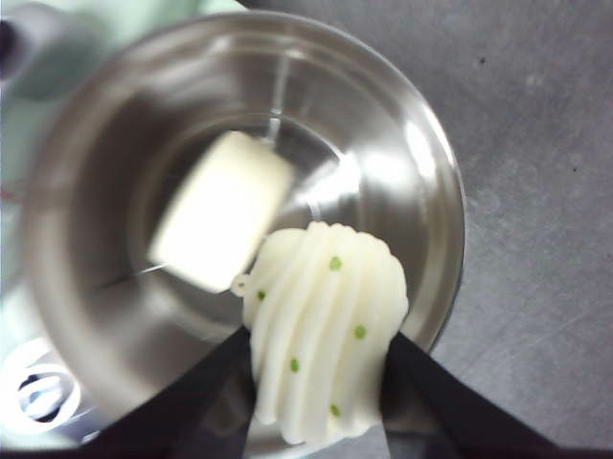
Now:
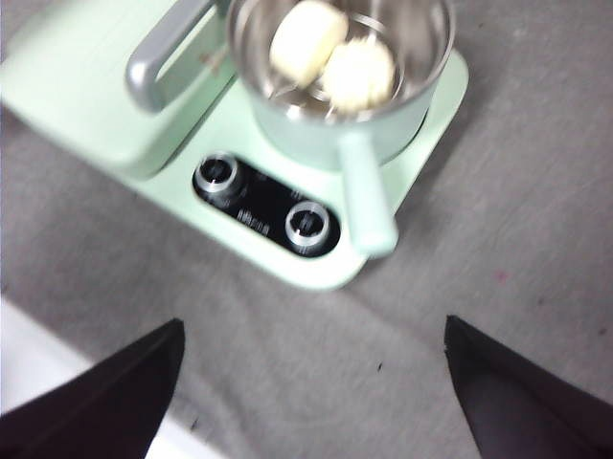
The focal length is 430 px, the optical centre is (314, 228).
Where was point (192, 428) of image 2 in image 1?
out of view
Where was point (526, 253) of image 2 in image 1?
hidden
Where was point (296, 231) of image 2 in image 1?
out of view
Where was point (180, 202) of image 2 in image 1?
out of view
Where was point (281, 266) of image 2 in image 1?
out of view
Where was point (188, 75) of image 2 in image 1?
out of view
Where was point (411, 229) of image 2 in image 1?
hidden
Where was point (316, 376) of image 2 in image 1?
out of view
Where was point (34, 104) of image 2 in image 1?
out of view
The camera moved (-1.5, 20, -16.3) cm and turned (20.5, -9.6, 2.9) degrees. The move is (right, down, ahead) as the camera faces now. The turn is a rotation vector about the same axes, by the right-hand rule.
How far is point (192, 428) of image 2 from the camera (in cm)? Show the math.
Same point in image 1: out of view, so can't triangulate
Estimated depth: about 35.2 cm
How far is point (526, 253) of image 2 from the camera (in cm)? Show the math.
Same point in image 1: hidden, so can't triangulate
Estimated depth: about 38.4 cm
